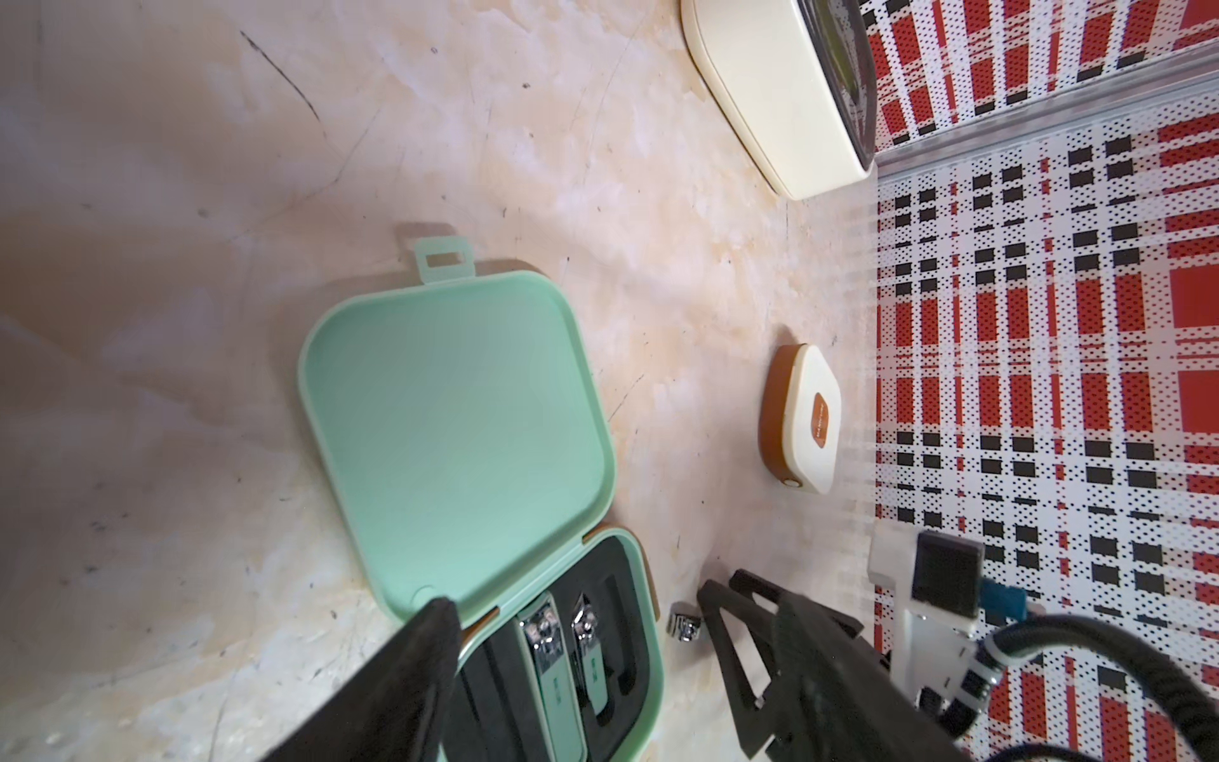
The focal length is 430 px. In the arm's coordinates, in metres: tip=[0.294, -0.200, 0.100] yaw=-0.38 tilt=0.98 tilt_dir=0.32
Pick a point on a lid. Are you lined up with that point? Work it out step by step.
Lid: pixel (446, 379)
Spot straight below the gripper: (443, 550)
Offset right in the image ≈ -0.001 m
Offset up in the image ≈ 0.056 m
Image right, in the arm's axes = (cos(yaw), sin(yaw)) = (cos(-0.38), sin(-0.38)) = (0.929, -0.371)
Image up, in the arm's axes = (-sin(yaw), cos(yaw)) = (0.371, 0.929)
Move = offset right × image right + offset up × image up = -0.001 × (0.929, -0.371) + 0.056 × (0.371, 0.929) = (0.020, 0.052) m
Target = tip + move = (0.294, -0.200) + (0.020, 0.052) = (0.314, -0.148) m
Distance to move = √(0.020² + 0.052²) = 0.056 m
Lined up (within 0.02 m)? 0.056 ≥ 0.02, so no
